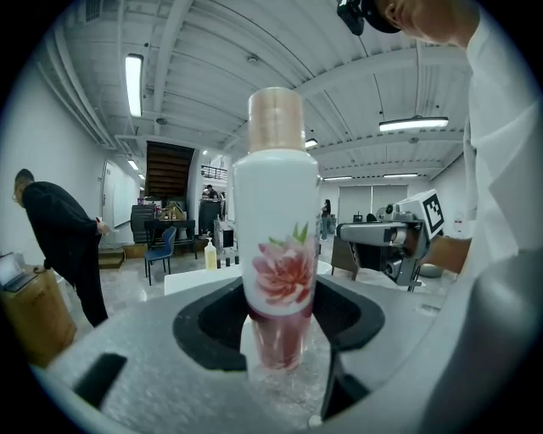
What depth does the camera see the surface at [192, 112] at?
1.75m
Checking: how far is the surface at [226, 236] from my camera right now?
2.98m
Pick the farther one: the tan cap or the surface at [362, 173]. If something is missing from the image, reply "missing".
the surface at [362, 173]
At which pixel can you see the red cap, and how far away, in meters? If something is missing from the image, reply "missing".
missing
